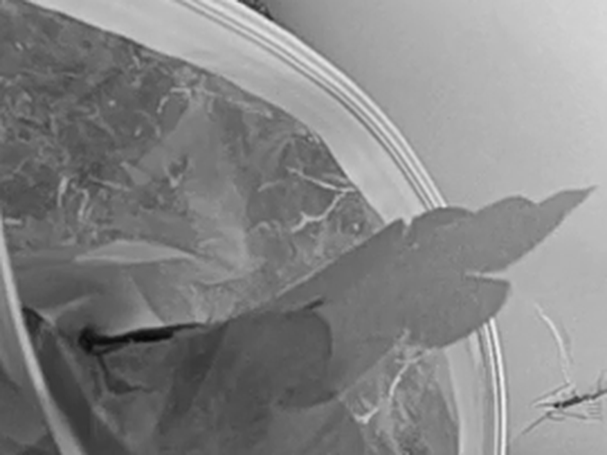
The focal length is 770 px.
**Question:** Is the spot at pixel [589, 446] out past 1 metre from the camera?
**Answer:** No.

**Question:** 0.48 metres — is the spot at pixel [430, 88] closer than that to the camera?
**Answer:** No.

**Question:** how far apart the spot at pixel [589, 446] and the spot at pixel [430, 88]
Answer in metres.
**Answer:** 0.401 metres.

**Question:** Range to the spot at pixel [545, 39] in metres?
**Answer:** 0.734 metres.

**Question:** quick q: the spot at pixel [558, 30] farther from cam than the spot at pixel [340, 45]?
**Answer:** No.

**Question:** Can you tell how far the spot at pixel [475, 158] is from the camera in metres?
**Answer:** 0.779 metres.

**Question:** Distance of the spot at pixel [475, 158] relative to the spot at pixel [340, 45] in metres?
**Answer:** 0.196 metres.

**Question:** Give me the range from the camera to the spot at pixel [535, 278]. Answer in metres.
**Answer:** 0.756 metres.

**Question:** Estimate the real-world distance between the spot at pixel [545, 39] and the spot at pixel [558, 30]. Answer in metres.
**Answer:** 0.017 metres.

